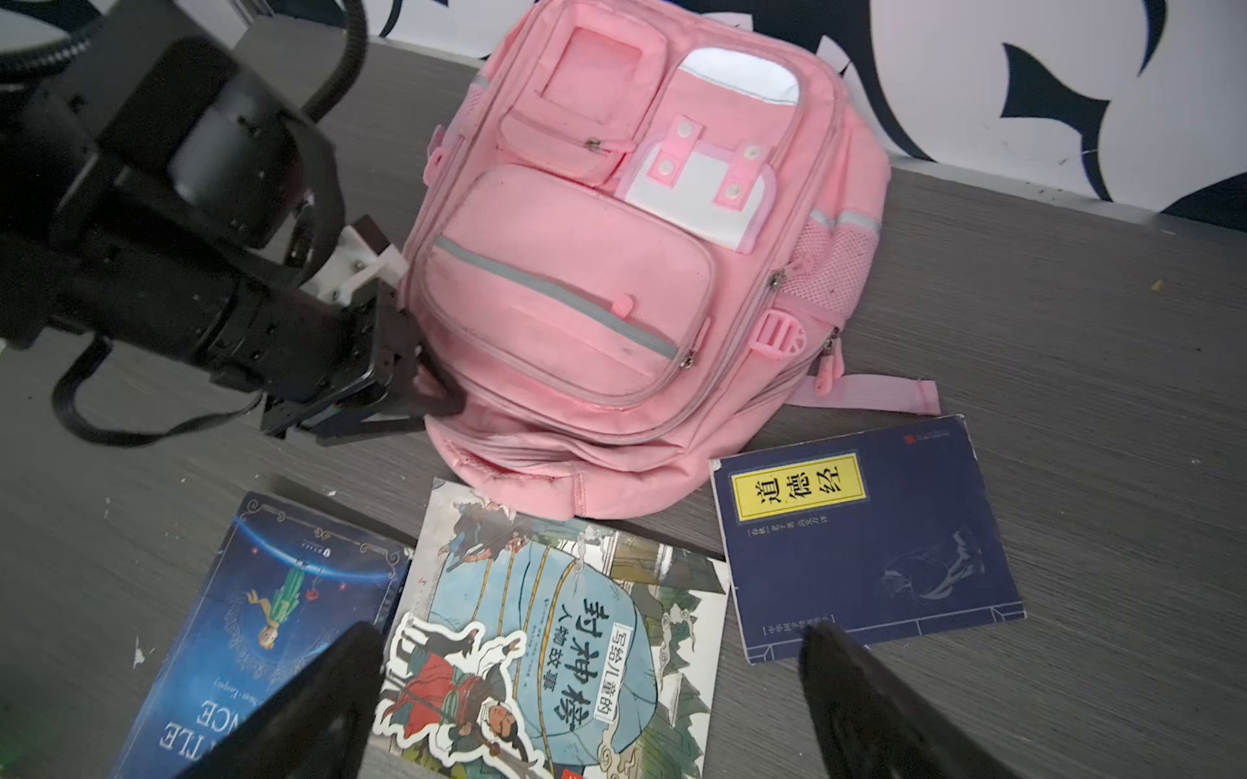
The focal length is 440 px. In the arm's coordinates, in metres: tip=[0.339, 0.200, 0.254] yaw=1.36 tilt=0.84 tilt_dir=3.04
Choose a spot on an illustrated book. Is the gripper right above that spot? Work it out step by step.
Illustrated book: at (560, 593)
Spot straight below the gripper: (652, 595)
Error right in the image ≈ -0.067 m
Error up in the image ≈ 0.000 m
Image right, in the arm's axes = (cos(yaw), sin(yaw)) = (cos(1.36), sin(1.36)) = (0.209, 0.978)
Image up, in the arm's axes = (-sin(yaw), cos(yaw)) = (-0.978, 0.209)
Move = error right × image right + error up × image up = -0.067 × (0.209, 0.978) + 0.000 × (-0.978, 0.209) = (-0.014, -0.066) m
Goal = tip + move = (0.339, 0.200) + (-0.014, -0.066) = (0.325, 0.134) m
Distance to move = √((-0.014)² + (-0.066)²) = 0.067 m
Lined up (within 0.02 m)? 0.067 ≥ 0.02, so no
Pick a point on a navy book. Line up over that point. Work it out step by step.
Navy book: at (871, 539)
Spot straight below the gripper: (652, 595)
Error right in the image ≈ 0.148 m
Error up in the image ≈ 0.034 m
Image right, in the arm's axes = (cos(yaw), sin(yaw)) = (cos(1.36), sin(1.36)) = (0.209, 0.978)
Image up, in the arm's axes = (-sin(yaw), cos(yaw)) = (-0.978, 0.209)
Move = error right × image right + error up × image up = 0.148 × (0.209, 0.978) + 0.034 × (-0.978, 0.209) = (-0.002, 0.152) m
Goal = tip + move = (0.339, 0.200) + (-0.002, 0.152) = (0.337, 0.352) m
Distance to move = √((-0.002)² + 0.152²) = 0.152 m
Lined up already (within 0.02 m)? 0.152 ≥ 0.02, so no
